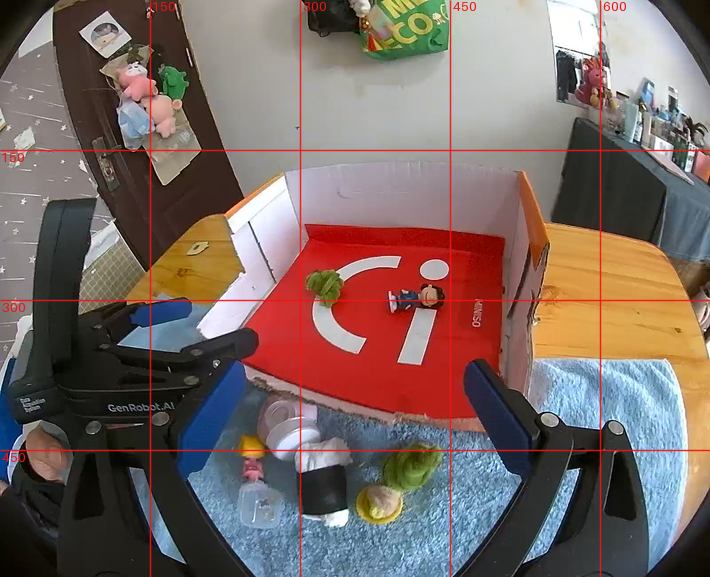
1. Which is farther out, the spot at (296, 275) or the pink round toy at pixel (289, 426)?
the spot at (296, 275)
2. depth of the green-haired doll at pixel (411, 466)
0.129 meters
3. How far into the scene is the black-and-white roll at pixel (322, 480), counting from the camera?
0.146 meters
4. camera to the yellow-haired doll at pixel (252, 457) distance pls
0.174 meters
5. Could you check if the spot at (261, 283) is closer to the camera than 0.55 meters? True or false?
true
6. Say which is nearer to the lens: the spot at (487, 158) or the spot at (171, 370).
the spot at (171, 370)
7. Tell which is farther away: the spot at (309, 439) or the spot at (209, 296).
the spot at (209, 296)
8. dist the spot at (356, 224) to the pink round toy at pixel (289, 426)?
0.246 meters
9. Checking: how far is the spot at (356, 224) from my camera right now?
0.336 meters
